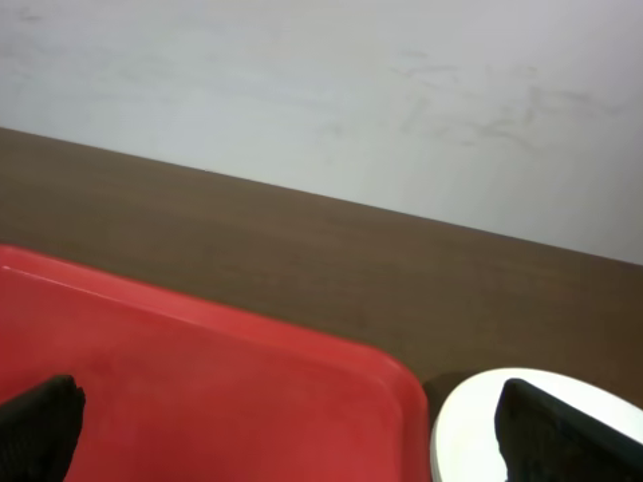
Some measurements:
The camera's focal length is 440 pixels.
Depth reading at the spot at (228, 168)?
0.639 m
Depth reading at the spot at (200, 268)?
0.423 m
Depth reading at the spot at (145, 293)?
0.356 m
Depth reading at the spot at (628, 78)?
0.520 m
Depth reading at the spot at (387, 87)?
0.558 m
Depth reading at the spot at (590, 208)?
0.594 m
